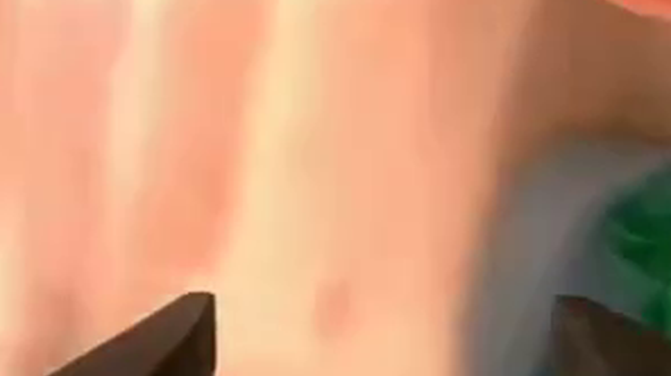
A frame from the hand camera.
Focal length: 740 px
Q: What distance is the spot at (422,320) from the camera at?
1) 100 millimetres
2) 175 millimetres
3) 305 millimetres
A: 3)
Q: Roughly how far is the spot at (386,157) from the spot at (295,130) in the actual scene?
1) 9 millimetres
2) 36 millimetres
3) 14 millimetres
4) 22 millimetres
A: 2)
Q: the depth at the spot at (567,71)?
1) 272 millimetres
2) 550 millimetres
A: 1)
